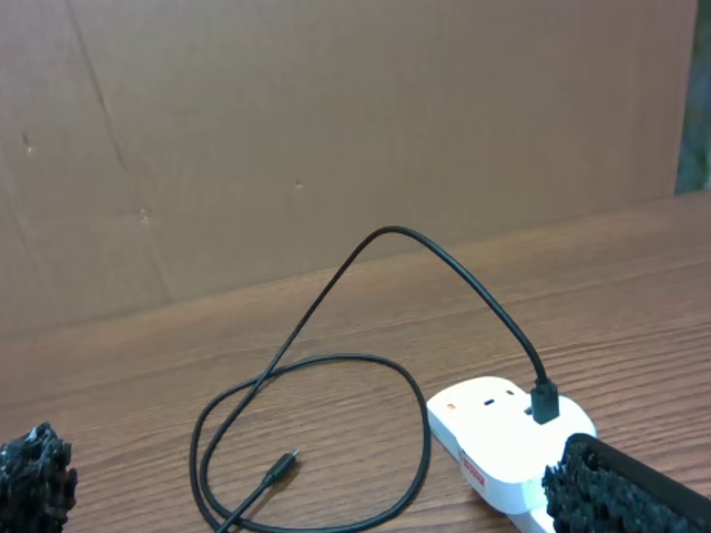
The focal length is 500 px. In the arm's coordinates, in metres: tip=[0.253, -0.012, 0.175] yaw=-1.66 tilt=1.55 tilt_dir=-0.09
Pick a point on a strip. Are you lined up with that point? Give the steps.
Strip: pixel (493, 430)
Going straight down, the gripper lands: below the picture
Gap right in the picture ~ 0.068 m
Gap up in the picture ~ 0.137 m
Picture right, in the arm's axes = (cos(yaw), sin(yaw)) = (cos(-1.66), sin(-1.66)) = (-0.089, -0.996)
Picture up, in the arm's axes = (-sin(yaw), cos(yaw)) = (0.996, -0.089)
Move = gap right * picture right + gap up * picture up = 0.068 * (-0.089, -0.996) + 0.137 * (0.996, -0.089) = (0.130, -0.080) m
Goal = tip + move = (0.253, -0.012) + (0.130, -0.080) = (0.383, -0.092) m
Distance to move = sqrt(0.130**2 + (-0.080)**2) = 0.153 m
Lined up (within 0.02 m)? 0.153 >= 0.02, so no
